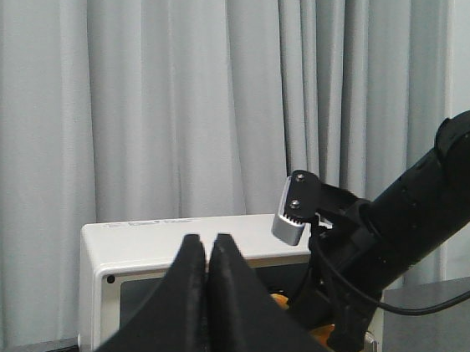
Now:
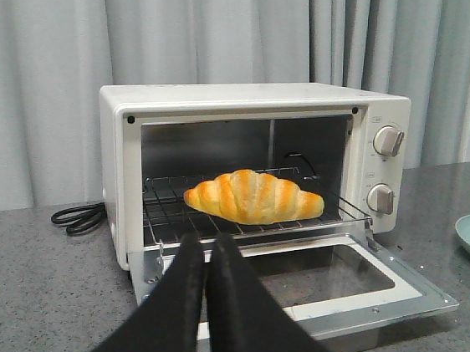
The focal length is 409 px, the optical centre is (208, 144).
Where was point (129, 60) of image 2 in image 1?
[112, 188]
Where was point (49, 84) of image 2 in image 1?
[31, 215]
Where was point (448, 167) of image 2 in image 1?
[430, 288]
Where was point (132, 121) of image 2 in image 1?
[112, 281]
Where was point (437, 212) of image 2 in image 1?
[423, 348]
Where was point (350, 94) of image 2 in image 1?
hidden
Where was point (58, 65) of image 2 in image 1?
[41, 196]
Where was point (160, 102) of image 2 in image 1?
[140, 259]
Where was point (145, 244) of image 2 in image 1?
out of view
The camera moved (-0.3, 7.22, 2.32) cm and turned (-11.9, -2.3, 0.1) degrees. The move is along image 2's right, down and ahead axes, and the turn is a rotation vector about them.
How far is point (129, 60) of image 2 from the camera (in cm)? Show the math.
Same point in image 1: (112, 188)
Lens distortion: small
Corrected for the turn = (112, 188) rotated by (11.9, 2.3, -0.1) degrees = (129, 103)
Parallax in y = 103 − 60 = 43 px
Pixels from centre = 103 − 144 = -41 px
Depth = (focal length × move down − pixels from centre × move ahead) ÷ parallax = (409 × 7.22 − (-41) × 2.32) ÷ 43 = (2952.98 − (-95.12)) ÷ 43 = 3048.1 ÷ 43 = 70.9 cm
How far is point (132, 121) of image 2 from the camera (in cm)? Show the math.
Same point in image 1: (112, 281)
Lens distortion: small
Corrected for the turn = (112, 281) rotated by (11.9, 2.3, -0.1) degrees = (133, 191)
Parallax in y = 191 − 121 = 70 px
Pixels from centre = 191 − 144 = 47 px
Depth = (focal length × move down − pixels from centre × move ahead) ÷ parallax = (409 × 7.22 − 47 × 2.32) ÷ 70 = (2952.98 − 109.04) ÷ 70 = 2843.94 ÷ 70 = 40.6 cm
